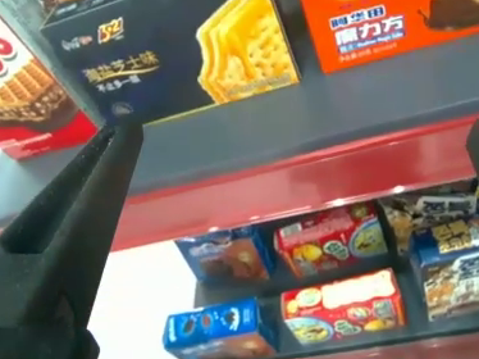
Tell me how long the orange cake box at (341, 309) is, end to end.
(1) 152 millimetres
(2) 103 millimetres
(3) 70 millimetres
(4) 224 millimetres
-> 1
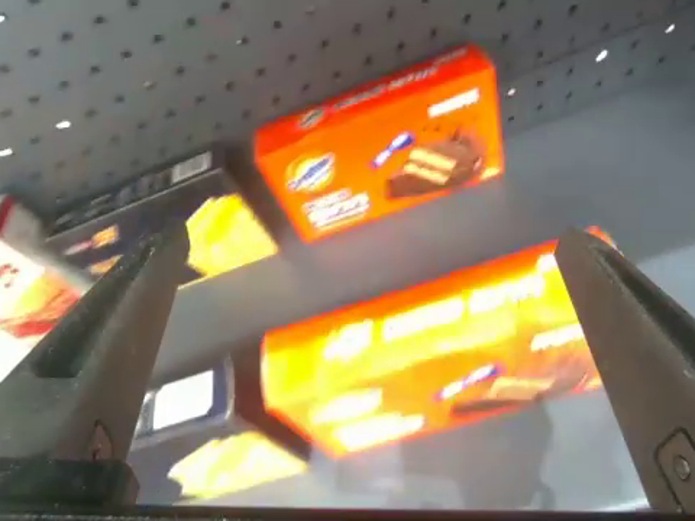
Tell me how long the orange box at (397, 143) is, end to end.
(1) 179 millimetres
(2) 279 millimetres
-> 1
